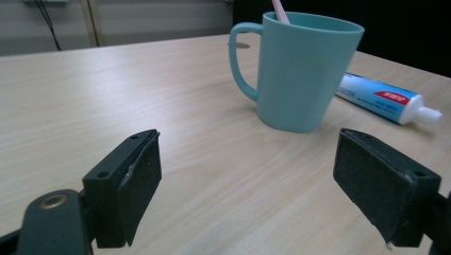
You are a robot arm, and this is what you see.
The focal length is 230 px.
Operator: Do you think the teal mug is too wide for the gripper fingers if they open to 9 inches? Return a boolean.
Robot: False
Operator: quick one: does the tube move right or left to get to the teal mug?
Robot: Left
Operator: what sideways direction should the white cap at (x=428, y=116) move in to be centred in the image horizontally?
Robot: Left
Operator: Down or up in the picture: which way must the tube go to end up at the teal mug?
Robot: Up
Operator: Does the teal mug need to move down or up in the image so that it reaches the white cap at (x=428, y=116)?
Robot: Down
